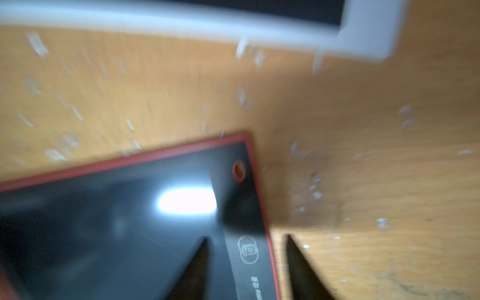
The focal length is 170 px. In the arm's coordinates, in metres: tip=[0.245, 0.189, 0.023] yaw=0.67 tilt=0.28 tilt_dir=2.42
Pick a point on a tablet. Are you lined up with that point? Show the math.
Tablet: at (129, 220)
Going straight down, the gripper lands at: (243, 225)
Gap right in the picture ≈ -0.079 m
Gap up in the picture ≈ 0.000 m
Picture right, in the arm's axes = (cos(yaw), sin(yaw)) = (cos(0.67), sin(0.67)) = (0.784, 0.621)
Picture up, in the arm's axes = (-sin(yaw), cos(yaw)) = (-0.621, 0.784)
Move = gap right · picture right + gap up · picture up = -0.079 · (0.784, 0.621) + 0.000 · (-0.621, 0.784) = (-0.062, -0.049) m
Goal = tip + move = (0.245, 0.189) + (-0.062, -0.049) = (0.183, 0.140) m
Length of the move = √((-0.062)² + (-0.049)²) = 0.079 m
Lined up (within 0.02 m)? 0.079 ≥ 0.02, so no
